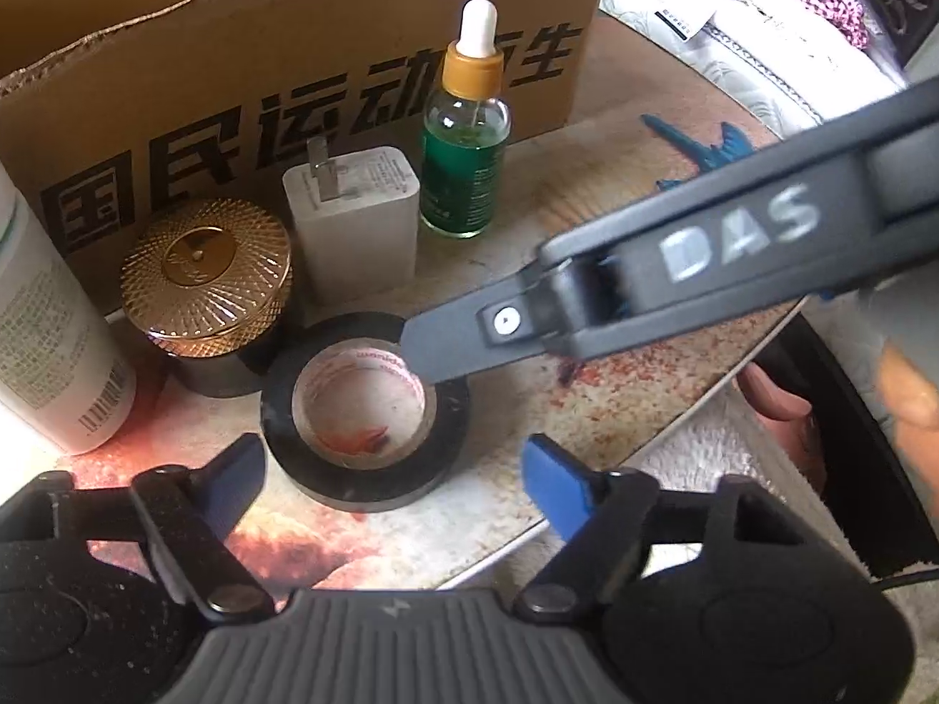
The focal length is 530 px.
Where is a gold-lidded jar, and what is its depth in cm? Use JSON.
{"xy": [209, 277], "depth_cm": 16.2}
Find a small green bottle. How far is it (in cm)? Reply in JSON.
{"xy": [466, 119], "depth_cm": 18.7}
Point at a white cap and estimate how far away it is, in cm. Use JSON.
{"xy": [479, 19], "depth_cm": 15.8}
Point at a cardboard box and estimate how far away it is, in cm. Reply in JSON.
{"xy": [169, 54], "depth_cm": 13.8}
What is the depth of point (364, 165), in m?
0.19
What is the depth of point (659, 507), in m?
0.08
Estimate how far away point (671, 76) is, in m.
0.34
